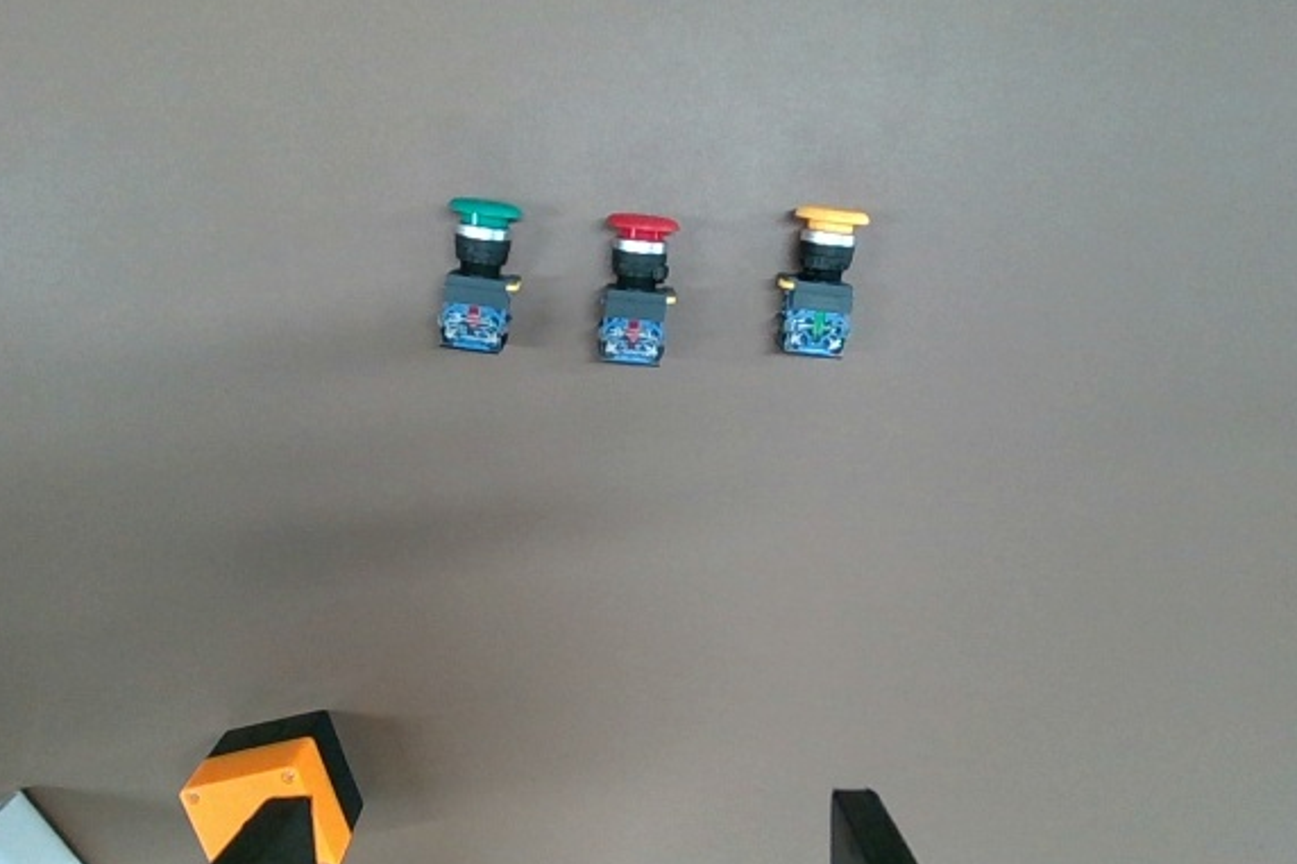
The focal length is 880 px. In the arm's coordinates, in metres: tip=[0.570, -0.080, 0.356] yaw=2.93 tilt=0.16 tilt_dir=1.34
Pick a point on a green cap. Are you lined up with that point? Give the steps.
Green cap: pixel (477, 212)
Where the gripper would land: (606, 423)
Error right in the picture ≈ -0.062 m
Error up in the picture ≈ 0.117 m
Picture right, in the arm's axes = (cos(yaw), sin(yaw)) = (cos(2.93), sin(2.93)) = (-0.978, 0.210)
Picture up, in the arm's axes = (-sin(yaw), cos(yaw)) = (-0.210, -0.978)
Move = error right × picture right + error up × picture up = -0.062 × (-0.978, 0.210) + 0.117 × (-0.210, -0.978) = (0.036, -0.127) m
Target = tip + move = (0.570, -0.080) + (0.036, -0.127) = (0.606, -0.207) m
Distance to move = √(0.036² + (-0.127)²) = 0.132 m
Lined up (within 0.02 m)? 0.132 ≥ 0.02, so no
